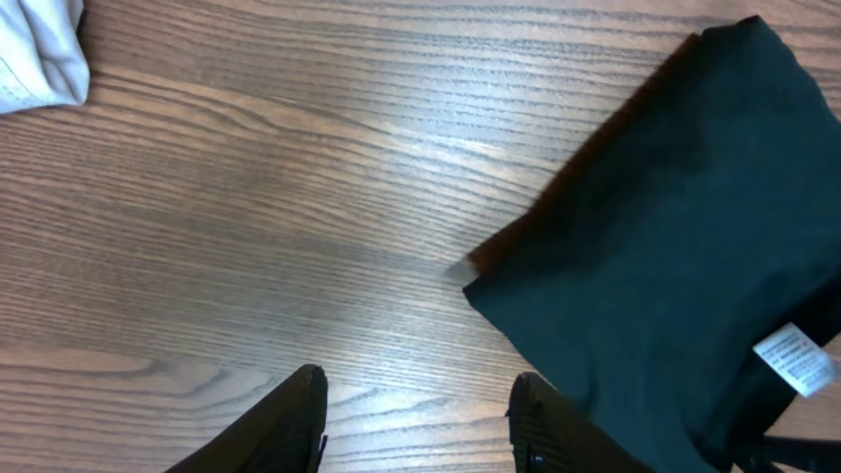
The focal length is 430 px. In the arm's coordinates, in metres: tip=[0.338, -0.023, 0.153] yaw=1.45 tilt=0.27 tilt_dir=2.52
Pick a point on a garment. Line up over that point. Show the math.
Garment: pixel (676, 256)
Going straight down, the gripper lands at: (383, 235)
Offset right in the image ≈ 0.183 m
Offset up in the image ≈ -0.014 m
Image right, in the arm's axes = (cos(yaw), sin(yaw)) = (cos(1.45), sin(1.45)) = (0.121, 0.993)
Image up, in the arm's axes = (-sin(yaw), cos(yaw)) = (-0.993, 0.121)
Move = offset right × image right + offset up × image up = 0.183 × (0.121, 0.993) + (-0.014) × (-0.993, 0.121) = (0.036, 0.180) m
Target = tip + move = (0.338, -0.023) + (0.036, 0.180) = (0.374, 0.157) m
Distance to move = √(0.036² + 0.180²) = 0.184 m
Lined up to begin with (within 0.02 m)? 0.184 ≥ 0.02, so no
